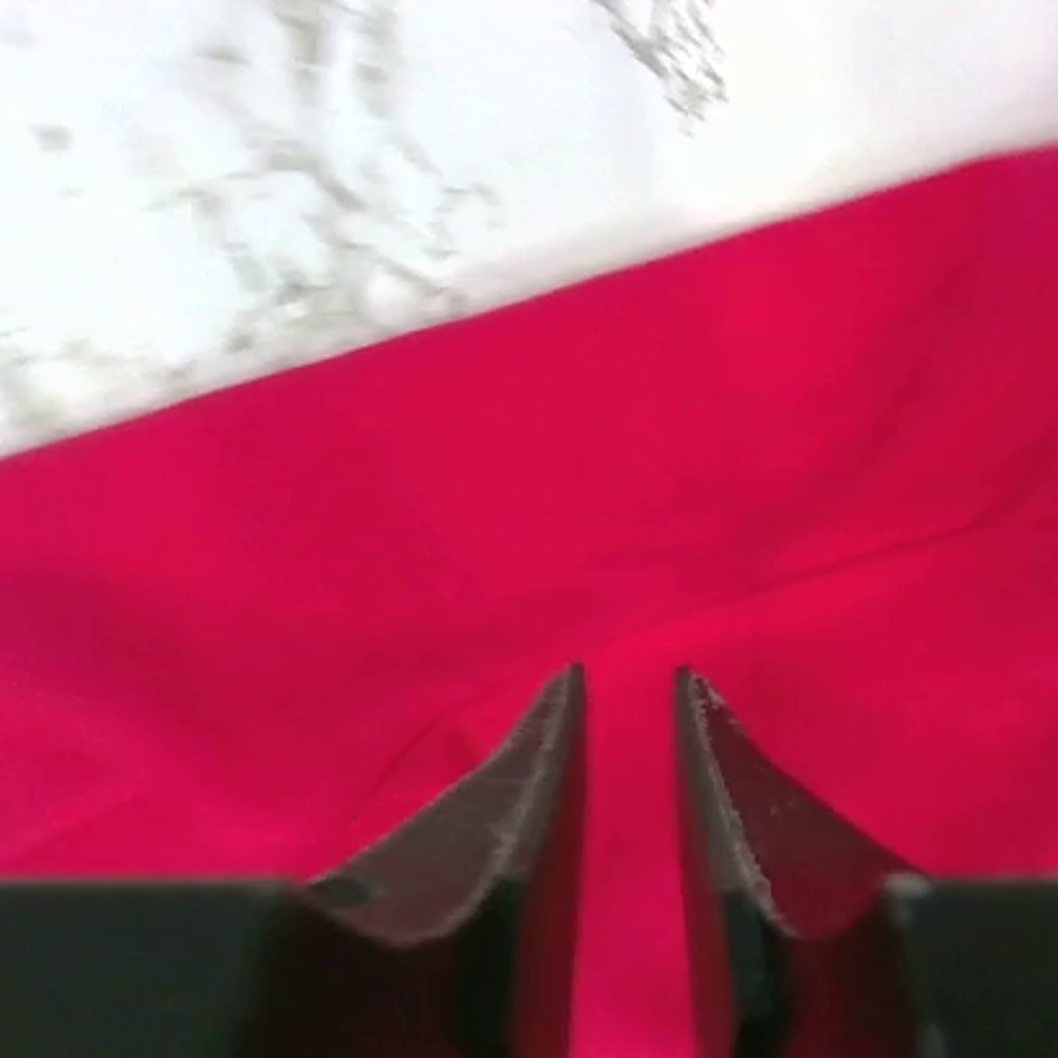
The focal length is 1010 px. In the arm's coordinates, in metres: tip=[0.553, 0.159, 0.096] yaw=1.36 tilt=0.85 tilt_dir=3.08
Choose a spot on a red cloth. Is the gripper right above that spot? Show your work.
Red cloth: at (1028, 474)
Going straight down, the gripper lands at: (690, 639)
Offset right in the image ≈ 0.071 m
Offset up in the image ≈ 0.036 m
Image right, in the arm's axes = (cos(yaw), sin(yaw)) = (cos(1.36), sin(1.36)) = (0.209, 0.978)
Image up, in the arm's axes = (-sin(yaw), cos(yaw)) = (-0.978, 0.209)
Move = offset right · image right + offset up · image up = 0.071 · (0.209, 0.978) + 0.036 · (-0.978, 0.209) = (-0.020, 0.077) m
New position = tip + move = (0.553, 0.159) + (-0.020, 0.077) = (0.533, 0.236) m
Length of the move = √((-0.020)² + 0.077²) = 0.080 m
Lined up (within 0.02 m)? 0.080 ≥ 0.02, so no
